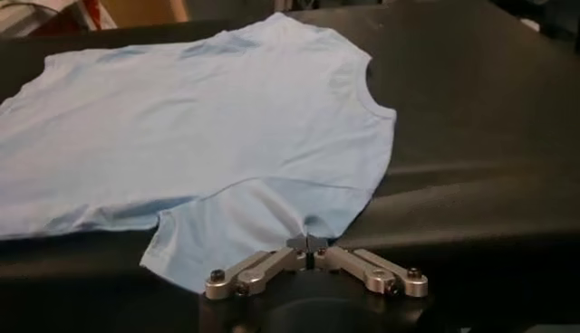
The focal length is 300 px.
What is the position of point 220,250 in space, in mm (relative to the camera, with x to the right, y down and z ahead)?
(-64, 71, 268)

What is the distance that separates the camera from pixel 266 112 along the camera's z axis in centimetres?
39.9

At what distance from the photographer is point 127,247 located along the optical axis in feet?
0.915

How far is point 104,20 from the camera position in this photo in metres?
1.202

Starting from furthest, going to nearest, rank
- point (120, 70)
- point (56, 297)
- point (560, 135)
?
point (120, 70) > point (560, 135) > point (56, 297)

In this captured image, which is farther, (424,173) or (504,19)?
(504,19)

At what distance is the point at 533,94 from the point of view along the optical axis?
385mm

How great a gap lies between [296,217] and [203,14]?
3303 millimetres

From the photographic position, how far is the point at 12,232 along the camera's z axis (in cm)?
30.3

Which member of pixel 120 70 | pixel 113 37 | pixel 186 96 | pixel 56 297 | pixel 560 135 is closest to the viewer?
pixel 56 297

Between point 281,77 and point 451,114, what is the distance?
0.244 m

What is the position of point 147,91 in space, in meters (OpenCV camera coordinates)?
(-0.226, -0.125, 0.462)

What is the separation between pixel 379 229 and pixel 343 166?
3.23 inches

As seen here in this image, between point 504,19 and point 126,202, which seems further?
point 504,19

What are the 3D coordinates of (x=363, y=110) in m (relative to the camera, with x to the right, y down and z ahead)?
(0.093, -0.080, 0.388)

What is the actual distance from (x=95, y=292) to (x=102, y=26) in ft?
4.306

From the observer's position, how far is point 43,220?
30.8 centimetres

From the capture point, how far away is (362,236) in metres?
0.268

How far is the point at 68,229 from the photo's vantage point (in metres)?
0.296

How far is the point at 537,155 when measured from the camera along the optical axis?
1.038 feet

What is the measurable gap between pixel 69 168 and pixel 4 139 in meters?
0.143

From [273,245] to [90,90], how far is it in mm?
421

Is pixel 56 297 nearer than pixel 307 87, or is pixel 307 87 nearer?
pixel 56 297
